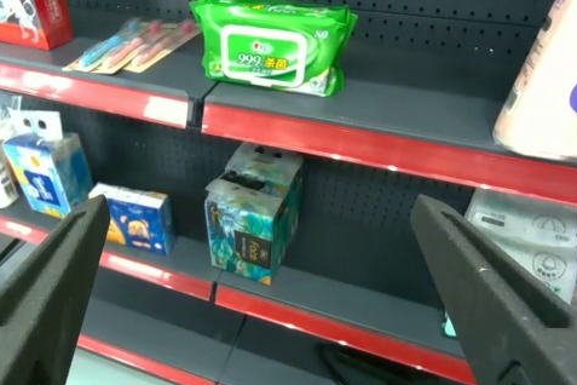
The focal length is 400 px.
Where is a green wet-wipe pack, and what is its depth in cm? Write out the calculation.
Pixel: (270, 49)
Endpoints: (203, 42), (341, 52)
Size in pixels = √((341 - 203)² + (52 - 42)²) = 138 px
Actual size ≈ 18.1 cm
Depth = focal length · actual size / size in pixels = 400 · 18.1 / 138 = 52.5 cm
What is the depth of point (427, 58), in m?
0.625
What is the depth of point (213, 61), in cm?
55.0
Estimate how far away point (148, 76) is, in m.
0.572
